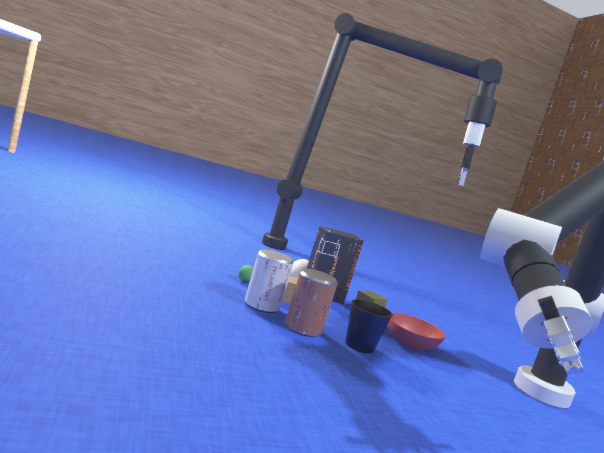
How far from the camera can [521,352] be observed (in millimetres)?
1206

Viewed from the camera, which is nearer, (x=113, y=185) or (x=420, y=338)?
(x=420, y=338)

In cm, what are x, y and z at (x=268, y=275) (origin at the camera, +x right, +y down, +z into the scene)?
(-6.5, 9.5, 94.0)

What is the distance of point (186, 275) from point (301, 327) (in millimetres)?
299

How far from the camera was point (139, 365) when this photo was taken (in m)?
0.63

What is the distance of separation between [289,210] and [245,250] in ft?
0.73

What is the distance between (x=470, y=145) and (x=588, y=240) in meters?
0.53

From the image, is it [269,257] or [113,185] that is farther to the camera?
[113,185]

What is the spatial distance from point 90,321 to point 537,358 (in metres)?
0.81

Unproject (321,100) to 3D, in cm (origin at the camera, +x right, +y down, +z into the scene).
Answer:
(6.0, -38.7, 149.1)

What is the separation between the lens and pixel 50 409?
500 mm

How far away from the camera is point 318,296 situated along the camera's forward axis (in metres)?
0.88

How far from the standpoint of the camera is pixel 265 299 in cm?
94.8

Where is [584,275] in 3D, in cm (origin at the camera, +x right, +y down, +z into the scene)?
(50.8, 8.8, 86.8)

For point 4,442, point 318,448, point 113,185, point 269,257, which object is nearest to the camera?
point 4,442

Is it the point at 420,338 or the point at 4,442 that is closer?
the point at 4,442

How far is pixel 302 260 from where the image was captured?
1217 mm

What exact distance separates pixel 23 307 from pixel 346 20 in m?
1.17

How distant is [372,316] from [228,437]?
402mm

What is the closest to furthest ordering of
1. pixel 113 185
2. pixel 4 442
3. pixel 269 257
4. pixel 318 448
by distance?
pixel 4 442 → pixel 318 448 → pixel 269 257 → pixel 113 185

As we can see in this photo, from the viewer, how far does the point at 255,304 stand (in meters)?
0.95

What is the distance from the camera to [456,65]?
1.34m

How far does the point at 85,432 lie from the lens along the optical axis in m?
0.48
